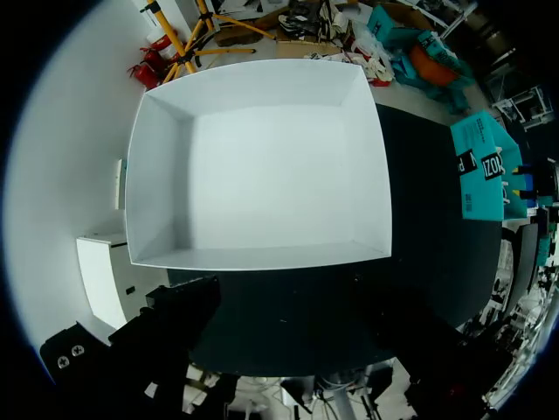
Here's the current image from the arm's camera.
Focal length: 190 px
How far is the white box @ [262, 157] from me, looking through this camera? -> 34.2 cm
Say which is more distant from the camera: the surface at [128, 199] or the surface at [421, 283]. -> the surface at [421, 283]
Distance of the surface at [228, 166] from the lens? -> 34.2 cm
